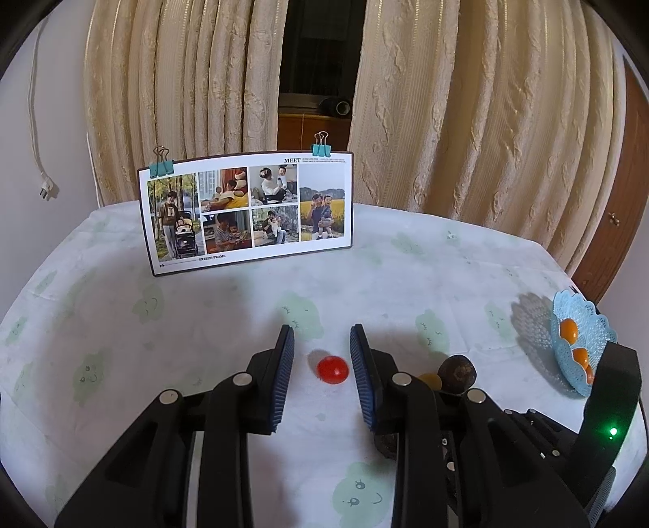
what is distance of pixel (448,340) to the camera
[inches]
It's roughly 9.9 in from the lens.

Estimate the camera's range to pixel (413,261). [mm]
369 mm or so.

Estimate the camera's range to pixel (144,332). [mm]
It's roughly 214 mm from the lens.

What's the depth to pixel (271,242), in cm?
Pixel (271,242) sits about 33.1 cm away.

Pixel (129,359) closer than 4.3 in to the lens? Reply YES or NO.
NO

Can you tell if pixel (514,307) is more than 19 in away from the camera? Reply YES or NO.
NO

